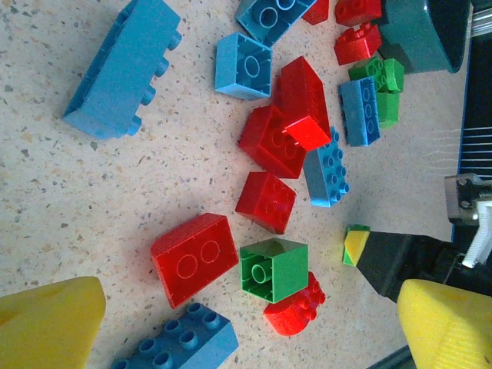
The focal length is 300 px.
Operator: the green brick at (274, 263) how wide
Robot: 1.9 inches
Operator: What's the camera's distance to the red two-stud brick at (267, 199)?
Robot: 8.0 inches
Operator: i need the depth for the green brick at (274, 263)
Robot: 7.6 inches
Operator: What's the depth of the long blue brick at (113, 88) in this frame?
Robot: 4.7 inches
